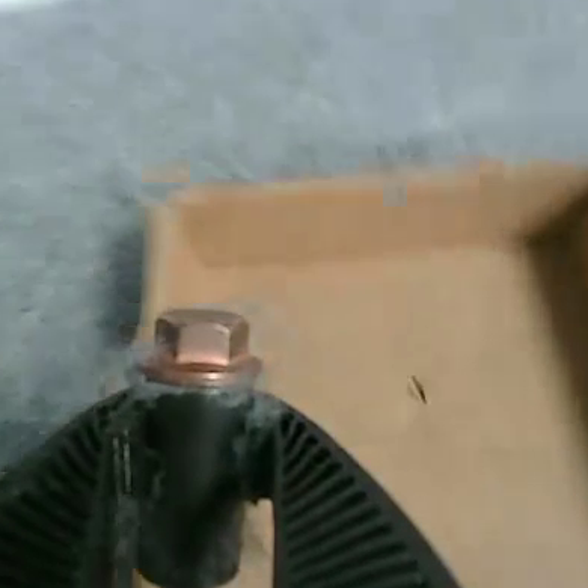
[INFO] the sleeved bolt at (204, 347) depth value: 11.4 cm.
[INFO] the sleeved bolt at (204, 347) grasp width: 1.7 cm.
